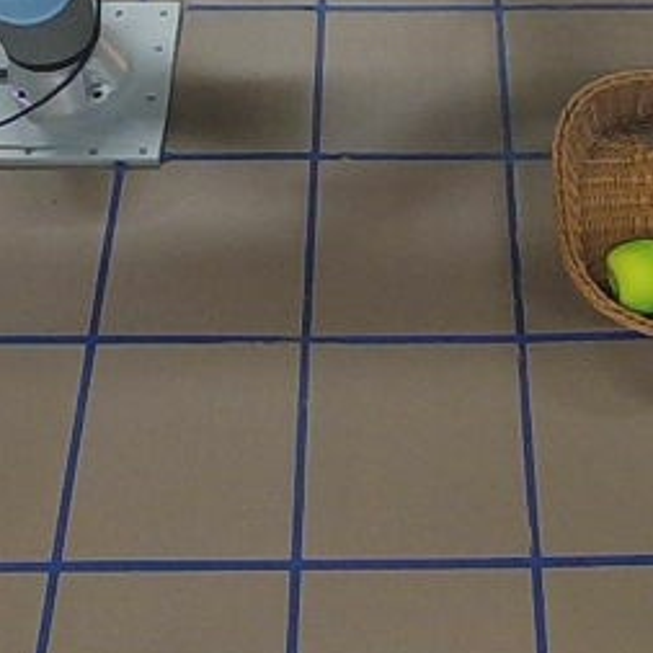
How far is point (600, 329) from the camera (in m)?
1.06
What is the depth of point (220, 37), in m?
1.28
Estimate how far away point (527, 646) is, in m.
0.91
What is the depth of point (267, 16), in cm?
129.6
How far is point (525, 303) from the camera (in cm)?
108.6
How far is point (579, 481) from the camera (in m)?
0.98
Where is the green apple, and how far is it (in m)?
(643, 274), 0.998 m
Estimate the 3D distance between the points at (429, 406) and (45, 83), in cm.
59.7
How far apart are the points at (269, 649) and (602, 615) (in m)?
0.32
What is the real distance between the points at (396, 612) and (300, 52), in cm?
69.7
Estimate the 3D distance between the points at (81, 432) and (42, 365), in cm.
9.3
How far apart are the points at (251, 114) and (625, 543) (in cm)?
67.1
